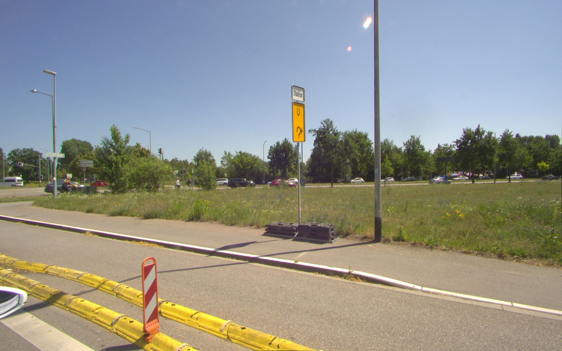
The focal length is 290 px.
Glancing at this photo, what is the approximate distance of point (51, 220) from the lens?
34.7 feet

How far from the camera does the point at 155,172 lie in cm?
2671

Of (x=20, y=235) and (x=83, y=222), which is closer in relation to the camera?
(x=20, y=235)

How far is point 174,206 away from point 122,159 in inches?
672

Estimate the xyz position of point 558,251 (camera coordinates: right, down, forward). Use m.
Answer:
(5.08, 1.25, 5.27)

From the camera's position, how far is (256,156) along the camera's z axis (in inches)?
2894

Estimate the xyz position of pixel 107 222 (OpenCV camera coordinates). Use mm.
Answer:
(-6000, 1388, 9908)

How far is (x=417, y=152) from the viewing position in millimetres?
79228

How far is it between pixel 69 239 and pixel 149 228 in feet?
6.50

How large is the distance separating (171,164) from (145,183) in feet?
12.2

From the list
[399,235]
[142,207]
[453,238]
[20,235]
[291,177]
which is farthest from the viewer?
[291,177]

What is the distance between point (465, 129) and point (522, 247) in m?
59.5

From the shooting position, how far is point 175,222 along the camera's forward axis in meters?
9.71

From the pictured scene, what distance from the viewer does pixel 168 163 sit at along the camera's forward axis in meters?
28.5

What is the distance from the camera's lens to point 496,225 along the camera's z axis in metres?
7.42

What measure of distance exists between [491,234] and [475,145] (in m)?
57.4

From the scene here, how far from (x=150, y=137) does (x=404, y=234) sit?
52.0 m

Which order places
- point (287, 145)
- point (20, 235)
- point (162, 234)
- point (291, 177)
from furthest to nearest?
point (291, 177), point (287, 145), point (20, 235), point (162, 234)

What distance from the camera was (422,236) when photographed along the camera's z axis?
20.4 ft

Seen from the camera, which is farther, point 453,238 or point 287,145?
point 287,145

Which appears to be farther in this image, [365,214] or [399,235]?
[365,214]

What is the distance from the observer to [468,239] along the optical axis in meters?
6.24

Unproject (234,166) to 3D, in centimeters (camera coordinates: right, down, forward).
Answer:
(-1149, -329, 7070)
